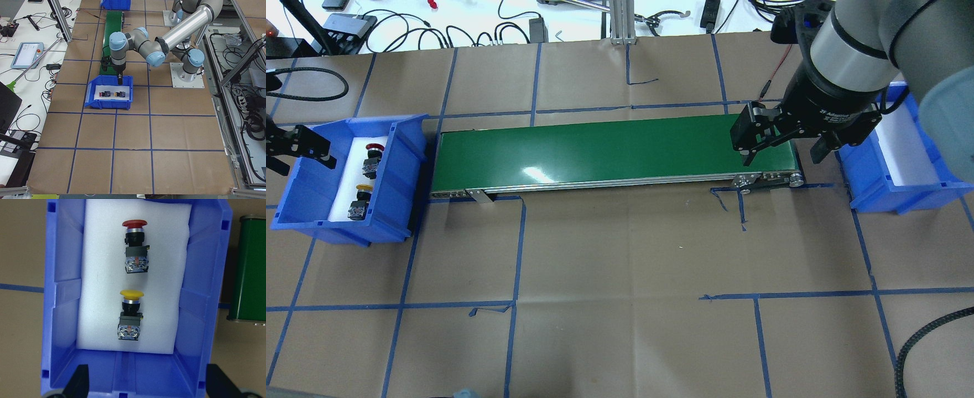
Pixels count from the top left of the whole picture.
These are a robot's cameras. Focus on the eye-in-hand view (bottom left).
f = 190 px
- Does the conveyor belt at pixel <249, 261> lie left or right of the jaws?
= right
- where's the red-capped push-button at pixel <135, 245> from the tool tip, lateral vertical and depth
(Unit: millimeters) Use signs: + is right and down and forward.
= (-11, -123, 146)
- Before approaching the yellow-capped push-button at pixel <130, 316>, how far must I move horizontally and vertically to be lined up in millimeters? Use signs: + is right and down.
= (-18, -14)
- What lateral offset do the fingertips have to make up to be aligned with the blue bin at pixel <62, 324> in millimeters? Use signs: + is right.
= -109
- Does the TCP fall short of the blue bin at pixel <62, 324> after 60 millimeters along its heading?
= Yes
